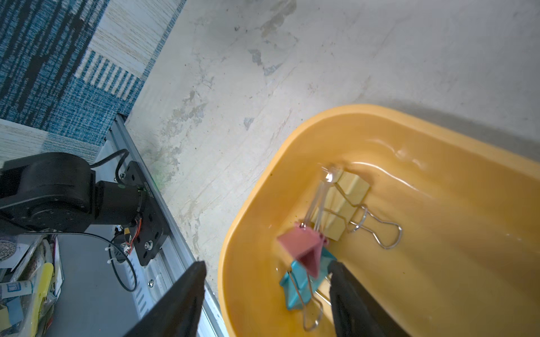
If you index the photo as a matrix with rows counted from the top, does the pink clip located at 301,243 sit in an earlier row than the teal clip located at 292,294? yes
From the camera's view, which way, left or right, would the yellow clip located at 349,198 need to slide to meet the gripper? left
